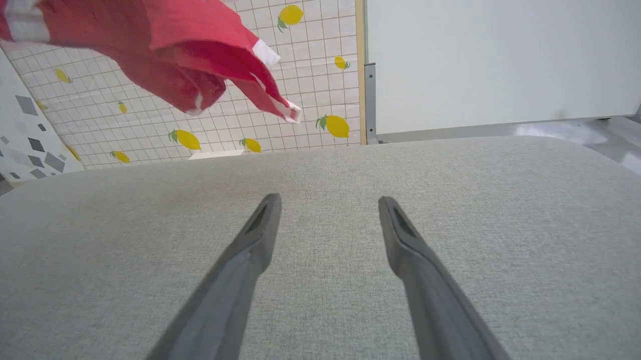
Let me know the depth of the grey padded table at 450,209.
Roughly 24.2 centimetres

i need the depth for the spot at 322,131
Roughly 89.3 centimetres

How far is the spot at 128,341 away from the spot at 360,207?
Roughly 21.7 centimetres

